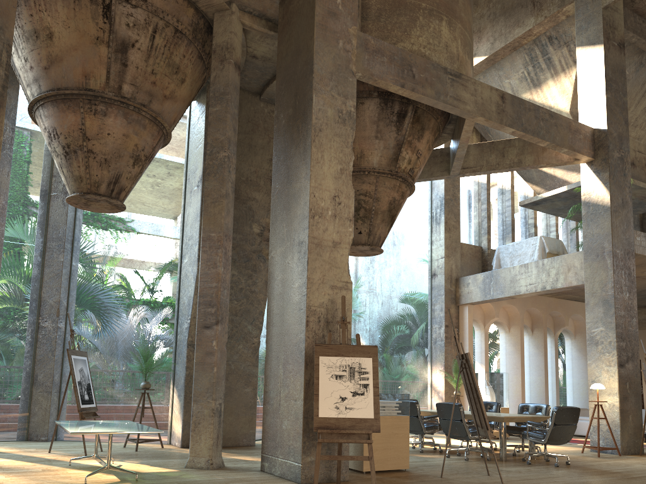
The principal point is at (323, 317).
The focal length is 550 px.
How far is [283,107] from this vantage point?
7379mm

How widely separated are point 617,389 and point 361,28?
7.74m

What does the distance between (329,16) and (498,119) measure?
159 inches

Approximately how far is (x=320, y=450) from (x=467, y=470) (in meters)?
2.85

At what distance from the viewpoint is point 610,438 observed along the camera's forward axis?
10185mm

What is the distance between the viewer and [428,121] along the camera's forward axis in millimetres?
9937

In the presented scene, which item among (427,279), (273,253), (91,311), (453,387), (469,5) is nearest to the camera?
(273,253)

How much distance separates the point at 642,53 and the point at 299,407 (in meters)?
12.7

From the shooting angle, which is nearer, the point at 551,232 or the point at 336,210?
the point at 336,210

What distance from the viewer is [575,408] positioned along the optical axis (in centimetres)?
830

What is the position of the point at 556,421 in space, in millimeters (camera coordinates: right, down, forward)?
(3409, 1538, 8109)

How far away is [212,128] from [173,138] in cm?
4326

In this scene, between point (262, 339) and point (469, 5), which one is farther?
point (262, 339)

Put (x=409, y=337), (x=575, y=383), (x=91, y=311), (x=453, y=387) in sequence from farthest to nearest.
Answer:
(x=409, y=337)
(x=91, y=311)
(x=575, y=383)
(x=453, y=387)

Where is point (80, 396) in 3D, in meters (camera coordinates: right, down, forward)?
(-3.56, 1.17, 8.15)

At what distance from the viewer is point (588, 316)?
35.4 ft

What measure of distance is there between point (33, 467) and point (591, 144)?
11.1 meters

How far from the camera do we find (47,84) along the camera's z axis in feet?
24.4

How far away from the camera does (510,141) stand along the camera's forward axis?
11.6m

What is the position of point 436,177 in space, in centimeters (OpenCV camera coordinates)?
(247, -304, 1208)

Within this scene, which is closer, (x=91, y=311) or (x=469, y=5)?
(x=469, y=5)

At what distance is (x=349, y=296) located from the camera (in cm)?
663

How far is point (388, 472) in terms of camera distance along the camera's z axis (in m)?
7.17
